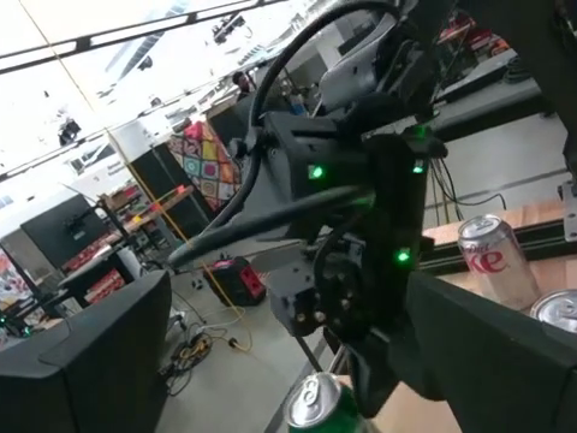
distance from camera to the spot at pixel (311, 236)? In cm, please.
roughly 25 centimeters
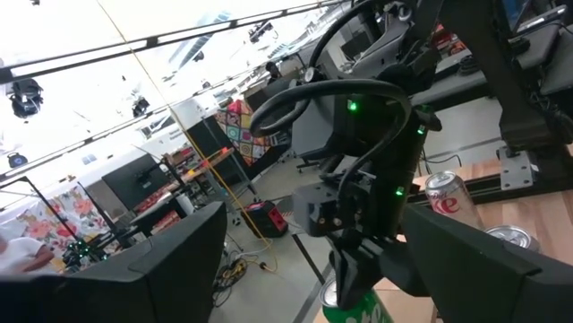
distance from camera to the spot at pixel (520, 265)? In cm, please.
roughly 6 centimeters
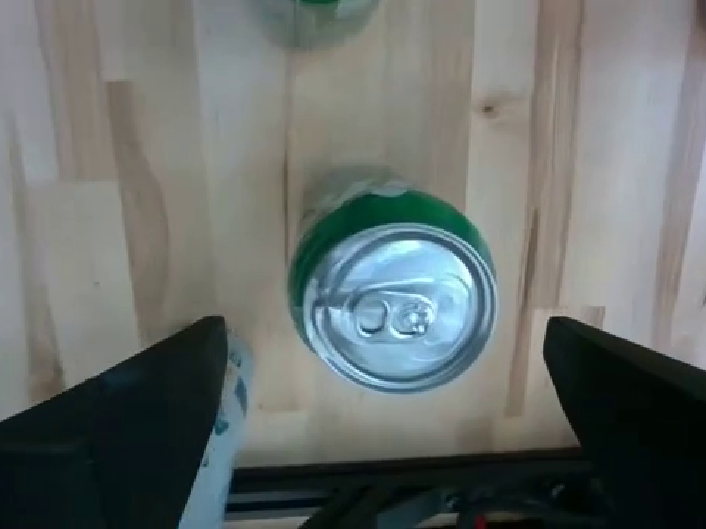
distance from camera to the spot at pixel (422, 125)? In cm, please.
roughly 24 centimeters
